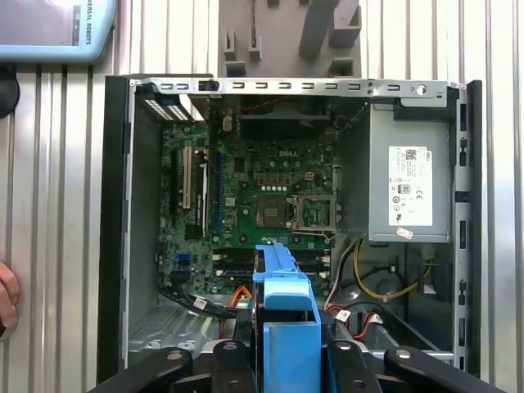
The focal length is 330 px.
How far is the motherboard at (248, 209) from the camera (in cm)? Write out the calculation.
Real size ≈ 24.5 cm
Edge pixels: (161, 207), (337, 213)
Size in the image = √((337 − 161)² + (213 − 207)²) = 176 px
Distance from the camera = focal length × real size ÷ size in the image = 330 × 24.5 ÷ 176 = 45.9 cm
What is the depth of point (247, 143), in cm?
46.2
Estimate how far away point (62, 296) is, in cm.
48.3
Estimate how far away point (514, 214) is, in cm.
47.4
